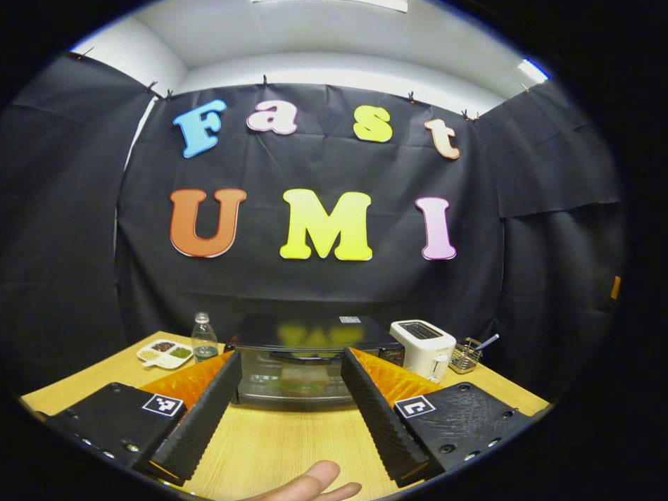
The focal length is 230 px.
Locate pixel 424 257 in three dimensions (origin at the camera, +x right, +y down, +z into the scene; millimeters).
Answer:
(369, 31, 867)

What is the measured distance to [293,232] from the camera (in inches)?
31.72

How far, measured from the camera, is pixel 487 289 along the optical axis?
80.1cm

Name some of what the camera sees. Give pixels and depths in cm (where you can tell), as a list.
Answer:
- electric oven (300, 360): 32.5 cm
- counter (272, 447)

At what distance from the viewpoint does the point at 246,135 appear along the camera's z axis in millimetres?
812

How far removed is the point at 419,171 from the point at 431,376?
888 millimetres

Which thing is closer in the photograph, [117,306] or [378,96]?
[117,306]

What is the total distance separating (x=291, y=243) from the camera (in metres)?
0.797

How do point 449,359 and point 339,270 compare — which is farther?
point 339,270

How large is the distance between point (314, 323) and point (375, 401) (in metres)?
0.406

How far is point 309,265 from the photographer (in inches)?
31.32

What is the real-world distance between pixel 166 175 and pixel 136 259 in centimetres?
41.2

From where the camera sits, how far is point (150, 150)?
647 mm

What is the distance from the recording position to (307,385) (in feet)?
1.122

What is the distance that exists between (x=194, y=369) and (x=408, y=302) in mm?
860

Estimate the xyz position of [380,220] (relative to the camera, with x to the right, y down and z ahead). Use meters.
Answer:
(0.186, -0.134, 0.875)

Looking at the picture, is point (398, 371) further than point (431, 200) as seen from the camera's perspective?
No

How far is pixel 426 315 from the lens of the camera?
82.6 centimetres
